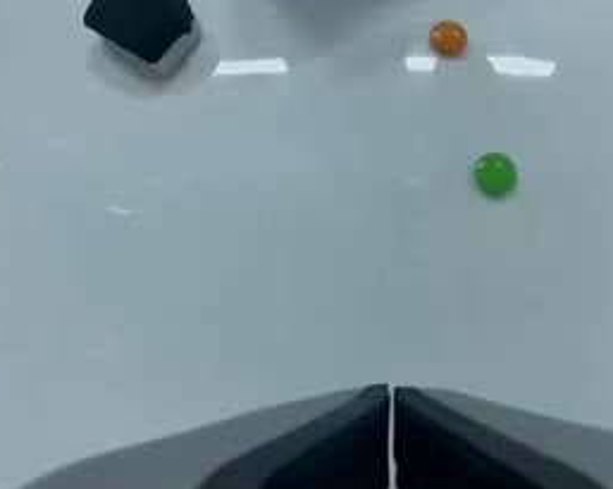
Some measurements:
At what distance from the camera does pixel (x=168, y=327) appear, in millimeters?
269
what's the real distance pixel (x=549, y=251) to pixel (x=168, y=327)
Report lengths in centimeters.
28.4
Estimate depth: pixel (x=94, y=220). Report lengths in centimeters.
29.2
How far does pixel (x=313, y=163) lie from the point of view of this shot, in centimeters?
26.0
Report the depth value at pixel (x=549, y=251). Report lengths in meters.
0.218
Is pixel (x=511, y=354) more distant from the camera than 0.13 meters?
Yep.
